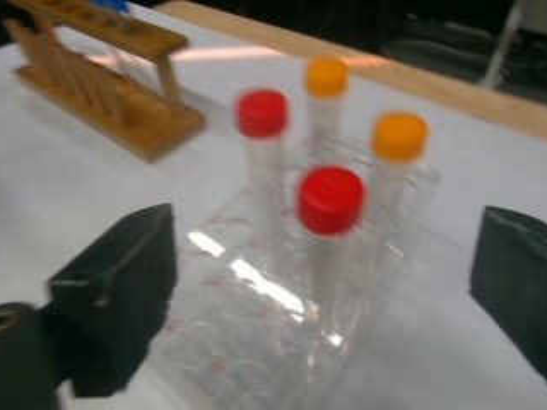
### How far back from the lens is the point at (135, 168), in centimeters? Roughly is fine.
Depth: 32 centimeters.

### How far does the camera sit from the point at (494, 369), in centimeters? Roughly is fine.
About 19 centimeters.

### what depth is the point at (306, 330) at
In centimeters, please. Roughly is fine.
Approximately 14 centimeters.

